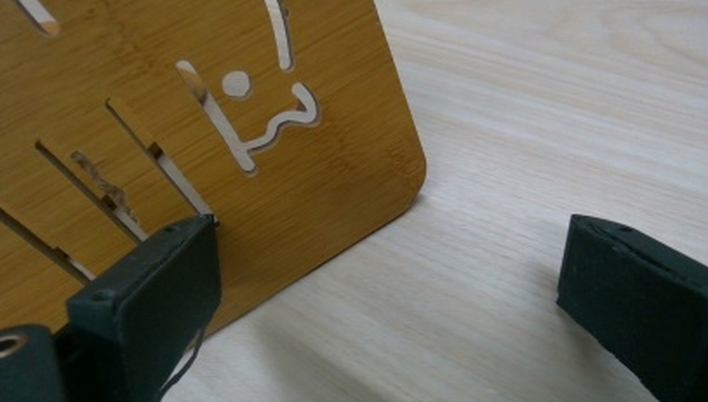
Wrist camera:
1. Distance between the slotted panel seen at (247, 100) and the point at (522, 190) please
Answer in a sentence.
The straight-line distance between the slotted panel seen at (247, 100) and the point at (522, 190) is 85 millimeters.
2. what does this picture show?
a brown wooden board with cut-out slots and shapes sits on a pale wood-grain surface, with two dark gripper fingers in the foreground.
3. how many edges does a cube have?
a cube has 12 edges.
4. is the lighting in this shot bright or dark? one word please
bright
5. How far does the point at (395, 388) sit from the point at (578, 260)? Answer in a sentence.
The segment joining the point at (578, 260) and the point at (395, 388) has a length of 53 millimeters.
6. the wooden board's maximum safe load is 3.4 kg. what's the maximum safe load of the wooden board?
the wooden board's maximum safe load is 3.4 kg.
7. Which one is more distant from the lens: the point at (148, 120) or the point at (395, 388)? Answer in a sentence.
In this photo, of the point at (148, 120) and the point at (395, 388), the more distant one is the point at (395, 388).
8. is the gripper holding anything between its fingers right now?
no, nothing between them
